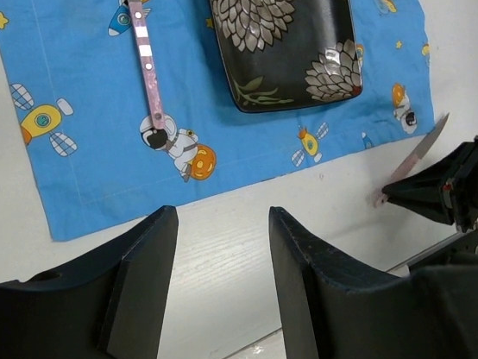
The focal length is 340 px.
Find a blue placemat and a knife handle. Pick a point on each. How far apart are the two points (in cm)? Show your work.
Blue placemat: pixel (58, 15), depth ≈ 28.0 cm
Knife handle: pixel (135, 6), depth ≈ 30.7 cm
Offset across the image ≈ 6.0 cm
Depth offset = 30.7 − 28.0 = 2.7 cm
Total distance = √(offset across the image² + depth offset²) = √(6.0² + 2.7²) = 6.6 cm
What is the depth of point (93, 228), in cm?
29.5
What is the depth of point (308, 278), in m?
0.07
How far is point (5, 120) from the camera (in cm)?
26.3
